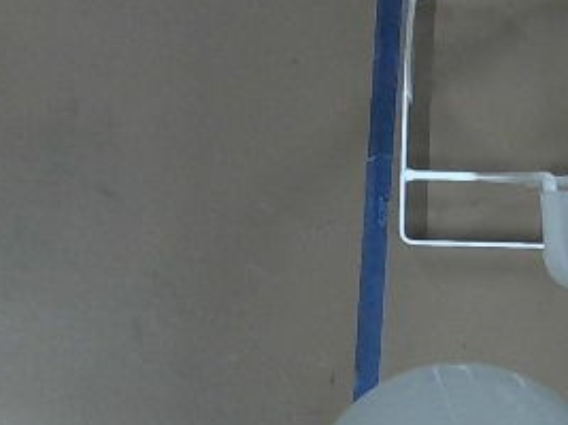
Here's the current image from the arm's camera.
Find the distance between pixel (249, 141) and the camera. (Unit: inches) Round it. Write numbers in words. Sixteen inches.
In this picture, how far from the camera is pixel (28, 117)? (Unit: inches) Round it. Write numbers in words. Sixteen inches.
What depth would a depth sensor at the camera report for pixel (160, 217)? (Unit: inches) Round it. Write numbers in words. Sixteen inches.
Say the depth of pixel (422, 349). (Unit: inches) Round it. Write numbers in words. Fifteen inches.
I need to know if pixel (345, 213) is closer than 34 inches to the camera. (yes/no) Yes.
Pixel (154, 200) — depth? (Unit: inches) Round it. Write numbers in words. Sixteen inches.
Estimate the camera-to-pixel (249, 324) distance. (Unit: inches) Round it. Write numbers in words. Sixteen inches.
